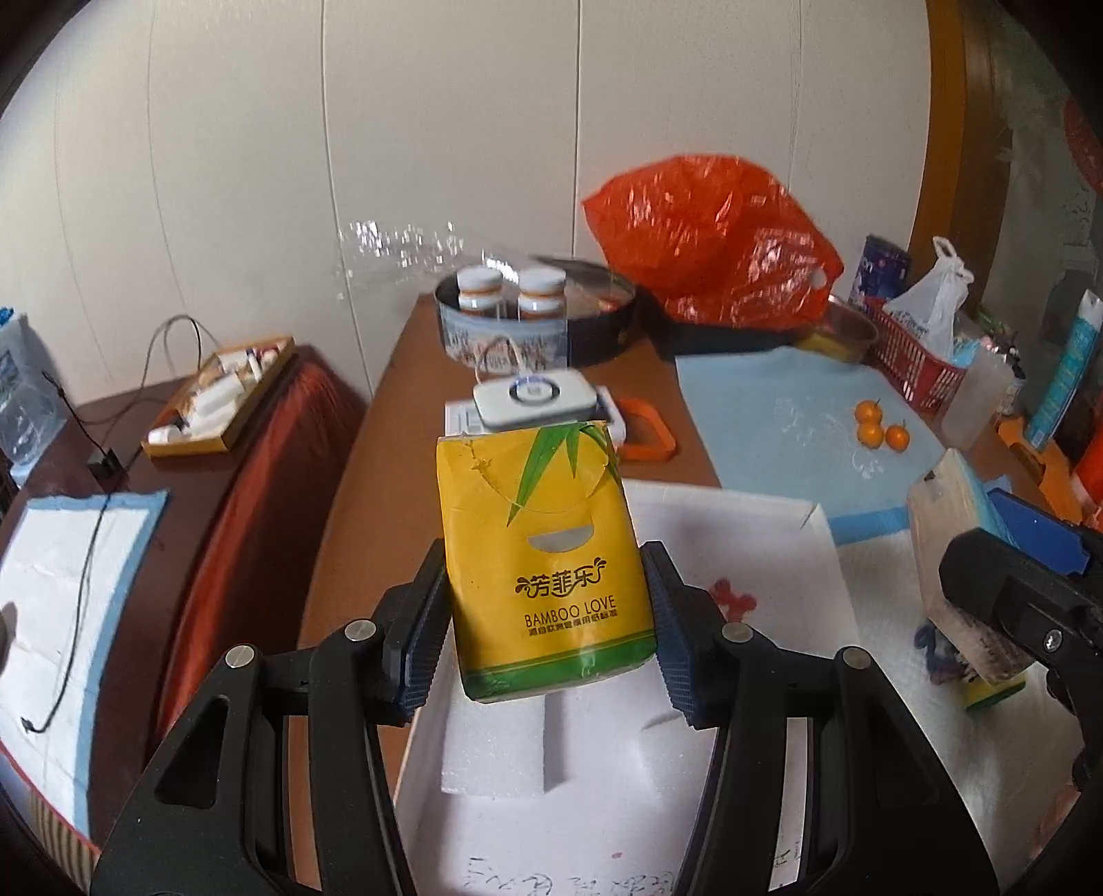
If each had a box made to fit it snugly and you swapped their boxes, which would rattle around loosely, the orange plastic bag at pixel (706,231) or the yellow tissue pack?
the yellow tissue pack

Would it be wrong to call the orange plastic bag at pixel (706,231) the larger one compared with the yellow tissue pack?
no

